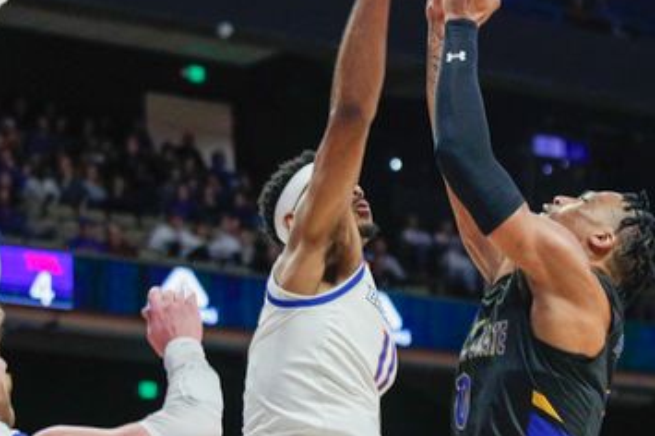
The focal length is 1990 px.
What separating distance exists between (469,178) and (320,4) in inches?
751

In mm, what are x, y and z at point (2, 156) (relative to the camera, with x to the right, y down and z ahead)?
(-3340, -637, 20578)

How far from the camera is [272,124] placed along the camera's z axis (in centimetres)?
2585

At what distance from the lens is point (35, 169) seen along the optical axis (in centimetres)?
2077

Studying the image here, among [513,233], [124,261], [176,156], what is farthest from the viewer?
[176,156]

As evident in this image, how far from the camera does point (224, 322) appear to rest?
19639 millimetres

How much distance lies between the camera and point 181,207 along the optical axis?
2153 cm

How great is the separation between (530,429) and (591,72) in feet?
68.9

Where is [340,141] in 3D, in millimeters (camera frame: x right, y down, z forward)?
(36, -212, 5494)

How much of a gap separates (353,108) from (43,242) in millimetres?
13397

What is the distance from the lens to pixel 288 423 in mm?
5708

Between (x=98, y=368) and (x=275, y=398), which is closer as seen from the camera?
(x=275, y=398)

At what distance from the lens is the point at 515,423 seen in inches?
204

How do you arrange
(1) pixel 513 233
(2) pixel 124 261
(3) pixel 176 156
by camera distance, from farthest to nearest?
(3) pixel 176 156, (2) pixel 124 261, (1) pixel 513 233

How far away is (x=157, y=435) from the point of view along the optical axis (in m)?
4.22

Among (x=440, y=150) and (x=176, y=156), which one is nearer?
(x=440, y=150)

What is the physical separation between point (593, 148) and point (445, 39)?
23.6 meters

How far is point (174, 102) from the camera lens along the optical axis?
26.0m

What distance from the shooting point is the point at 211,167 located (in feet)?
79.7

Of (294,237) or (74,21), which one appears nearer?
(294,237)

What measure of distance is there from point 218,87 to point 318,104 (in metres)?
1.51

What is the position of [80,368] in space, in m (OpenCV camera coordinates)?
(-2.96, 1.80, 23.91)

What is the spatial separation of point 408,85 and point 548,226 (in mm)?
20608
